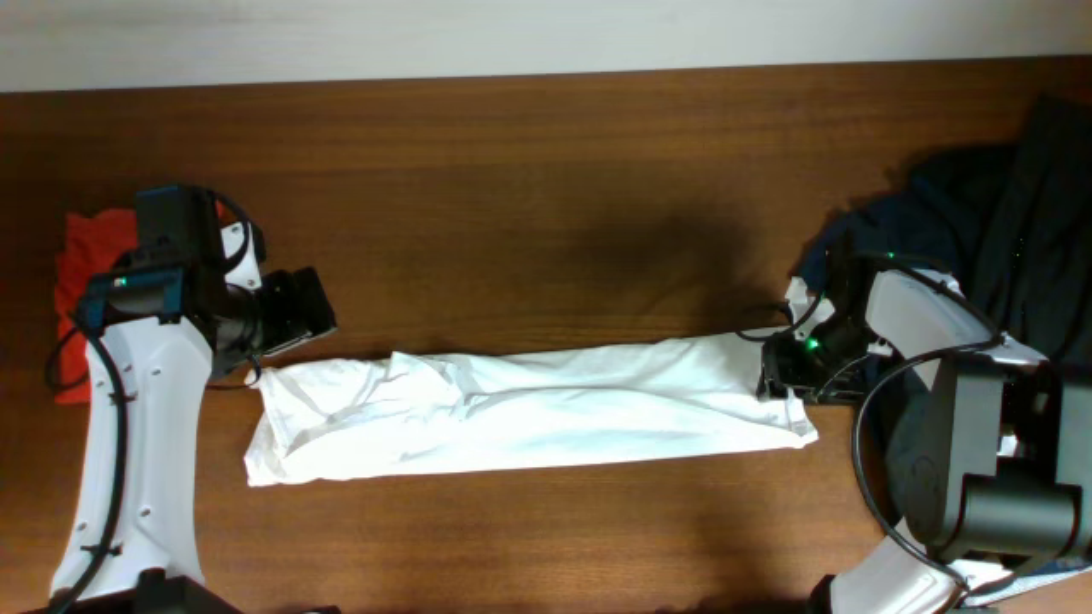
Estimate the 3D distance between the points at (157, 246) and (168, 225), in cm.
1.7
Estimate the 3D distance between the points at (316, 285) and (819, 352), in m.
0.503
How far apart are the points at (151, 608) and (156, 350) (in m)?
0.165
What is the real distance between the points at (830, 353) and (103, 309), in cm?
64.1
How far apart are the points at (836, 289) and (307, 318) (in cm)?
48.5
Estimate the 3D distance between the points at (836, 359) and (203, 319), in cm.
58.5
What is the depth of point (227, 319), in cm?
57.7
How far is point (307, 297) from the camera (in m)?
0.719
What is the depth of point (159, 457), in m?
0.453
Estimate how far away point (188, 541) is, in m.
0.454
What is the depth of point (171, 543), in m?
0.429
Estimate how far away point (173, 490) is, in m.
0.456
